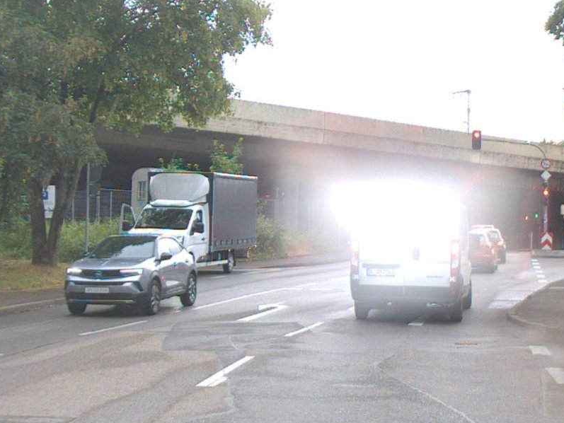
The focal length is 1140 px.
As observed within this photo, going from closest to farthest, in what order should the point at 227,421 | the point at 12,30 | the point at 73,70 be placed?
1. the point at 227,421
2. the point at 12,30
3. the point at 73,70

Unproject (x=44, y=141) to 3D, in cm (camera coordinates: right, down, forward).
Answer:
(-530, -149, 2565)

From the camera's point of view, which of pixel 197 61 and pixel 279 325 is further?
pixel 197 61

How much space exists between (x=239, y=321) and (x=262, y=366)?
7225mm

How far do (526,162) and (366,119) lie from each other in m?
13.9

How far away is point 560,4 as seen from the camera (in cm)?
2602

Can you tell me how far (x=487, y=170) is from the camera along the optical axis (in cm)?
7527

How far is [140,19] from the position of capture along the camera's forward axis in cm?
3379

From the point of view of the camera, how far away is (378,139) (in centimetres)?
6665

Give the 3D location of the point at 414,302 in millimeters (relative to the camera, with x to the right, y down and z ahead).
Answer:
(2373, 1558, 20397)

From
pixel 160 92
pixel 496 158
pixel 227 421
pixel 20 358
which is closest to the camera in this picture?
pixel 227 421

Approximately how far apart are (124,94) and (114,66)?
3.32 m

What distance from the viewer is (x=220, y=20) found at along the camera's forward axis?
33.6 m

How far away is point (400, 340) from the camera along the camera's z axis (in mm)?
17231

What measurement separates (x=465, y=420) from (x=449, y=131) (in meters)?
61.2

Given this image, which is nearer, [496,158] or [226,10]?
[226,10]

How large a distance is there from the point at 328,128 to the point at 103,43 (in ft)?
115

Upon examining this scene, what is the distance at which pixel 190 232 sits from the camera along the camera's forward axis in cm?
3566

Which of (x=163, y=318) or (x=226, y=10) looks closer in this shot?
(x=163, y=318)

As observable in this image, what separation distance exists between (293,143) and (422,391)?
53178 mm

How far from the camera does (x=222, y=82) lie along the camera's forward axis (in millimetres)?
33259

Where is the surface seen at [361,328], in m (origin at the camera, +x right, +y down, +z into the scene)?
(1.37, 1.93, 19.72)

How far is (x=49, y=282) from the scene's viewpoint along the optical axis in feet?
98.7
